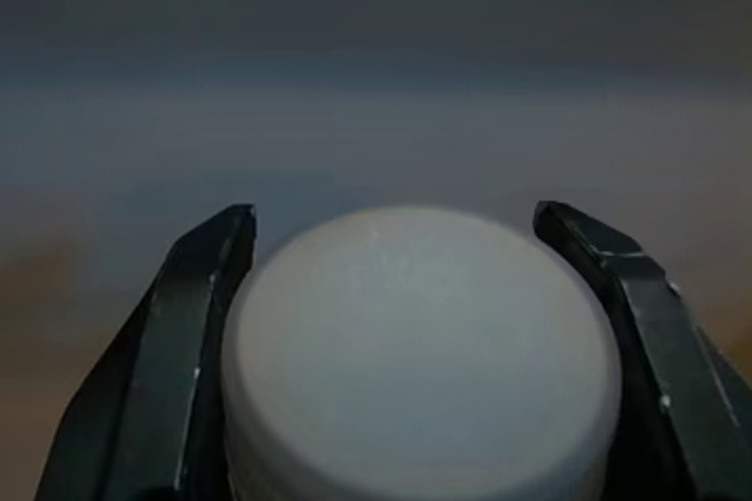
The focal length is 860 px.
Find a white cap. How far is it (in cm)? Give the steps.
Position in the image: (423, 390)
Edges: (229, 416), (615, 416)
Size in pixels = 615 - 229 = 386 px
True size ~ 3.2 cm
Depth = focal length * true size / size in pixels = 860 * 3.2 / 386 = 7.1 cm
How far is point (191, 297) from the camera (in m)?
0.080
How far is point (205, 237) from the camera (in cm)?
8.9
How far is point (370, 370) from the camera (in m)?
0.073
